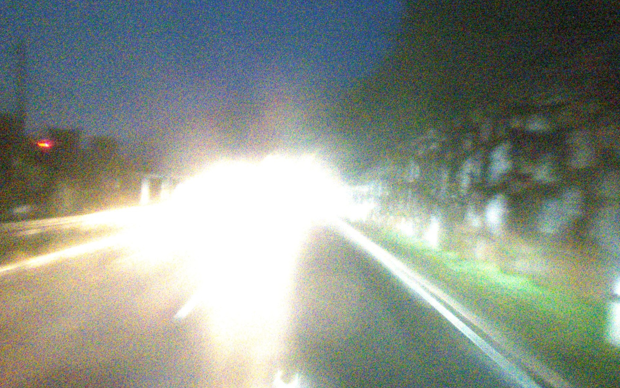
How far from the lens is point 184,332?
20.2 feet

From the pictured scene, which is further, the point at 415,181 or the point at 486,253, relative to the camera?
the point at 415,181

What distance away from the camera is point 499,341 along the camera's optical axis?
590cm

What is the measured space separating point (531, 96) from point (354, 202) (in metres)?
25.1

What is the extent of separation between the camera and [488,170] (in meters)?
10.7

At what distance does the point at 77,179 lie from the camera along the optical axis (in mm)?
16131

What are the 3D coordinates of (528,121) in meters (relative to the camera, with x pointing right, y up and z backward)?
(3.52, 1.11, -9.10)

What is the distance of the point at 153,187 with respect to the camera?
89.3 feet

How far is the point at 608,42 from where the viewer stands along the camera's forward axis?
6891 millimetres

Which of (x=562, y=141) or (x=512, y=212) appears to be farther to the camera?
(x=512, y=212)

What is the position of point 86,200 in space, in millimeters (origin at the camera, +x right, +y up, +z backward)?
(-6593, -187, -16930)

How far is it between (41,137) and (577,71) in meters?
12.4

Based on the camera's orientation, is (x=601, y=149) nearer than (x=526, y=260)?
Yes

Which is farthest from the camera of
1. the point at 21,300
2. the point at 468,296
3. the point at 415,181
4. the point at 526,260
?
the point at 415,181

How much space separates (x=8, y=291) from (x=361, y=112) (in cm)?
4659

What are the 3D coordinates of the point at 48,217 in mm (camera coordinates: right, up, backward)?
(-6499, -551, -14258)

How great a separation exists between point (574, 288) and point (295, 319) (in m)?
3.38

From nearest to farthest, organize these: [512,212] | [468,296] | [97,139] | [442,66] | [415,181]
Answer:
[468,296] → [512,212] → [415,181] → [97,139] → [442,66]

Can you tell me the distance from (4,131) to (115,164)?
23.2 ft

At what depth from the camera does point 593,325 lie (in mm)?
5492

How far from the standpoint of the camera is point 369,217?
88.8ft

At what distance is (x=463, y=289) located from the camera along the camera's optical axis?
817cm

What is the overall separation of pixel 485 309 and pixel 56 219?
1061 centimetres
